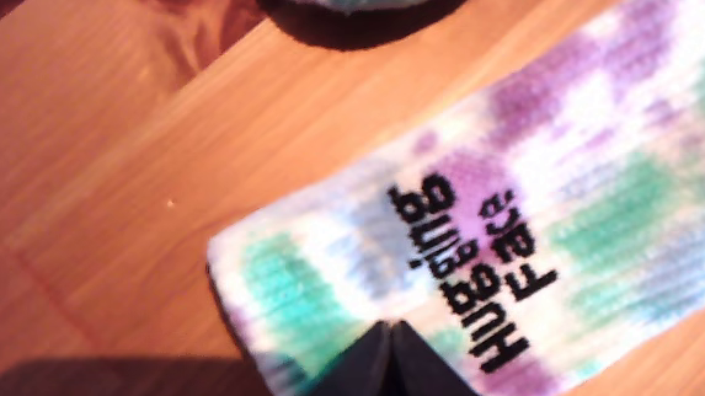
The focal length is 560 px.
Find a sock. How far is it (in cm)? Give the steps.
Position in the image: (567, 212)
Edge pixels: (478, 92), (630, 348)
Apparent size = sqrt((630 - 478)^2 + (348 - 92)^2) = 298 px
Actual size ≈ 6.5 cm
Depth = focal length * actual size / apparent size = 560 * 6.5 / 298 = 12.2 cm
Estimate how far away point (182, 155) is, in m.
0.124
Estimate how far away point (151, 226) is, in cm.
12.3
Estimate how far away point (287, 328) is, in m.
0.119
